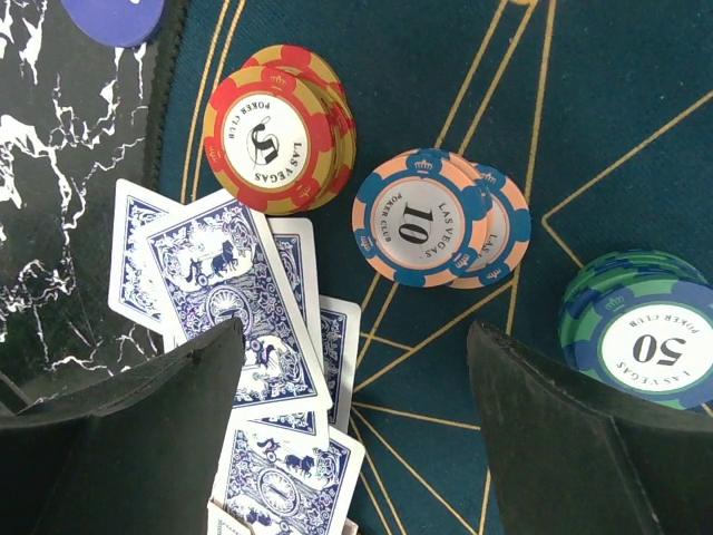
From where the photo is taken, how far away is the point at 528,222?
0.420 ft

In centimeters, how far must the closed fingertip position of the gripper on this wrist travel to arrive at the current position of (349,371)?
3.0

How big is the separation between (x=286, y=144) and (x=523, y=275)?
0.082 m

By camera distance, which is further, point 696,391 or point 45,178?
point 45,178

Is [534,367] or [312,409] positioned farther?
[312,409]

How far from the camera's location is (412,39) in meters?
0.123

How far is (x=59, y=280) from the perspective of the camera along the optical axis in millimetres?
213

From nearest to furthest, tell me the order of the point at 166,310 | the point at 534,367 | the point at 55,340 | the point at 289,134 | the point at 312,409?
the point at 534,367, the point at 289,134, the point at 312,409, the point at 166,310, the point at 55,340

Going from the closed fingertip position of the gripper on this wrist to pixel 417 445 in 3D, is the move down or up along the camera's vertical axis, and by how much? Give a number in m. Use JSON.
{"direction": "down", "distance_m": 0.050}

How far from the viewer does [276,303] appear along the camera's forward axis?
0.161m

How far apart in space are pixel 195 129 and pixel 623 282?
0.143 m

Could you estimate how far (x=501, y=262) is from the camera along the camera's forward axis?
0.134 meters

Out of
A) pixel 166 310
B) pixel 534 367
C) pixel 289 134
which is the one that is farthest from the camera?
pixel 166 310

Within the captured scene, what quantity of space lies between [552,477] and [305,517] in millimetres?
129

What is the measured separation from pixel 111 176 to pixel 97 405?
13.3cm

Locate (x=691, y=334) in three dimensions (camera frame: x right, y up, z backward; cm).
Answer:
(8.5, -1.6, -10.9)

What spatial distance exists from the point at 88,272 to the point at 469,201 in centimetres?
18.0

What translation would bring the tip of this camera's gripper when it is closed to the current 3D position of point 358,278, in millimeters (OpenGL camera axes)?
(2, 18, -7)

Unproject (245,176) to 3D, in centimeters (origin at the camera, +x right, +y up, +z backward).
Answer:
(-3.3, 2.8, -12.8)

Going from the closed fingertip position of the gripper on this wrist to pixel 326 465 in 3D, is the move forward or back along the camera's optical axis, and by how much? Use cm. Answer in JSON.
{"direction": "forward", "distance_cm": 1.8}

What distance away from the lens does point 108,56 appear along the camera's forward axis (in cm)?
15.9

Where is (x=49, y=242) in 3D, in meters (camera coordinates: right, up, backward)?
(-0.146, 0.014, -0.205)

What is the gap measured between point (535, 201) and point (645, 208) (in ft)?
0.095

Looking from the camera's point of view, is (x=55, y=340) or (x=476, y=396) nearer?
(x=476, y=396)

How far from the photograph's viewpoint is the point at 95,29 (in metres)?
0.153

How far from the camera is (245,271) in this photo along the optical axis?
0.543 ft

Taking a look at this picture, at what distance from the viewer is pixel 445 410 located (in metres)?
0.165
